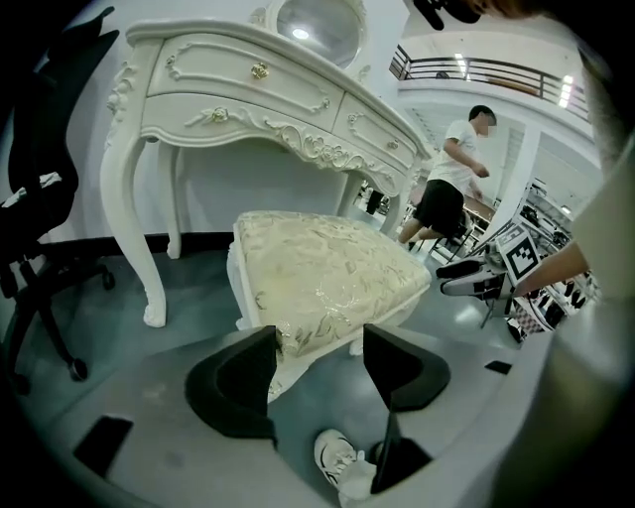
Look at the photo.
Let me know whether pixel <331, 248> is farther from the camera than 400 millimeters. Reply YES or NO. NO.
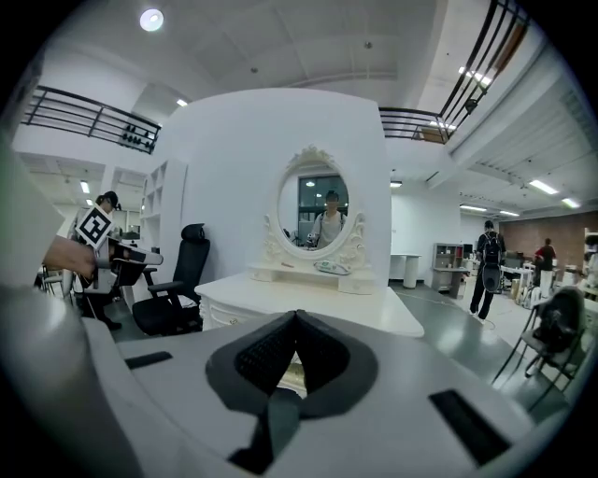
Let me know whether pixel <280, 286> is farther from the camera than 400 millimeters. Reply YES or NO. YES.
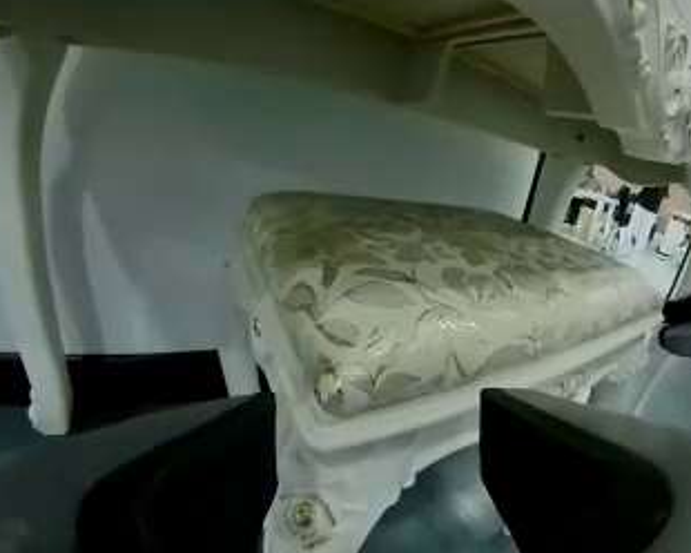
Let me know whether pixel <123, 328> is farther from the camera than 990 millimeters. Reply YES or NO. NO.
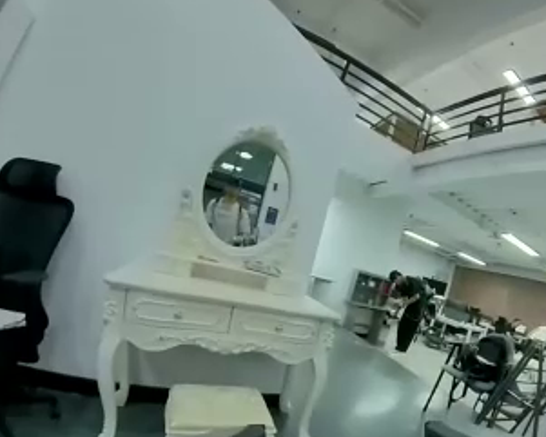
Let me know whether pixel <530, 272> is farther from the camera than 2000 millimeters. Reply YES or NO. YES.
